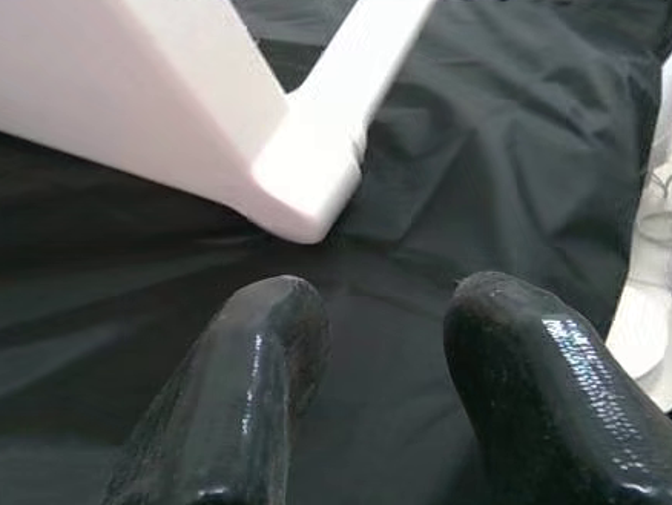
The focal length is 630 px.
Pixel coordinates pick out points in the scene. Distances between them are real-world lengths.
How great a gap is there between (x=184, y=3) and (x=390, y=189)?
0.451ft

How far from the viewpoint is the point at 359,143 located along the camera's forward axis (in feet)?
1.003

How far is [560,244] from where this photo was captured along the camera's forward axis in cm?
28.0

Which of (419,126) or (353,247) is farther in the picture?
(419,126)

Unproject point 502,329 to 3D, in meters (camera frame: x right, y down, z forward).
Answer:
(0.021, 0.010, 0.078)

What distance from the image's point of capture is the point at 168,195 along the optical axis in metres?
0.338

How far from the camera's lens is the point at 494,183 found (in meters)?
0.312

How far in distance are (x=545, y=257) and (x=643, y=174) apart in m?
0.149

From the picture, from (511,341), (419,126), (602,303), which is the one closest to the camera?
(511,341)

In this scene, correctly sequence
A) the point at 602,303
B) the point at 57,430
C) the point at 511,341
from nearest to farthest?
the point at 511,341 → the point at 57,430 → the point at 602,303

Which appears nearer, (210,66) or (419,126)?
(210,66)

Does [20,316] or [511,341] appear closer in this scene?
[511,341]

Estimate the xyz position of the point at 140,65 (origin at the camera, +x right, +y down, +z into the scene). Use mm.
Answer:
(-70, -67, 220)

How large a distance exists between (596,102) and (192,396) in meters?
0.383

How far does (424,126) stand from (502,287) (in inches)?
11.51

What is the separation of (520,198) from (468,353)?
0.228 meters

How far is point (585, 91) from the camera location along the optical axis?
1.311 ft

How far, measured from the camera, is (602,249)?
0.945 feet

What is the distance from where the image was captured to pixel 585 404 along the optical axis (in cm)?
6.2

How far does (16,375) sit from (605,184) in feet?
0.950

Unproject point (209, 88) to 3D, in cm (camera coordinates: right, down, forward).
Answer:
(-4.8, -6.2, 23.6)

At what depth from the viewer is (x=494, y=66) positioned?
437 millimetres

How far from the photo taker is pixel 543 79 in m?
0.416
